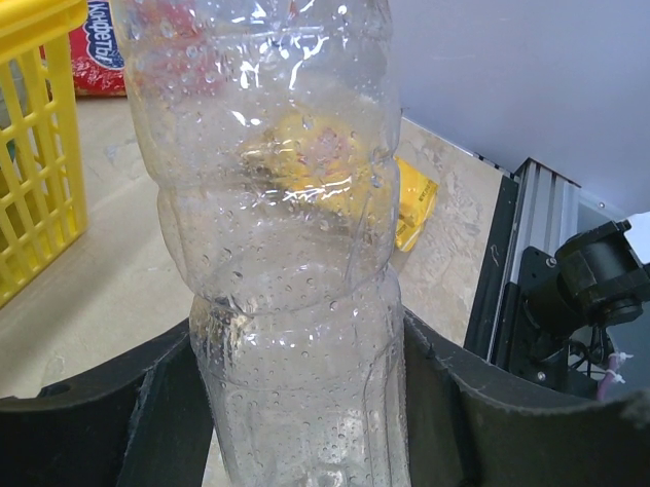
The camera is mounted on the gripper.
Input: In terms of depth, which comes first from the camera: the spot at pixel <501, 92> or the spot at pixel <244, 406>? Answer in a sentence.
Output: Of the spot at pixel <501, 92> and the spot at pixel <244, 406>, the lower depth value goes to the spot at pixel <244, 406>.
Input: What's the straight distance from the spot at pixel <253, 207> over to the spot at pixel <244, 406> (mm)? Answer in a sentence.
Output: The spot at pixel <253, 207> and the spot at pixel <244, 406> are 51 mm apart.
Input: Distance from the spot at pixel <529, 74> to the spot at pixel <323, 199> (mm)? Answer in a sentence.
Output: Between the spot at pixel <323, 199> and the spot at pixel <529, 74>, the distance is 600 mm.
Input: For the spot at pixel <529, 74> and the spot at pixel <244, 97>, whose distance to the camera is larger? Answer in a sentence.
Output: Of the pair the spot at pixel <529, 74> and the spot at pixel <244, 97>, the one farther out is the spot at pixel <529, 74>.
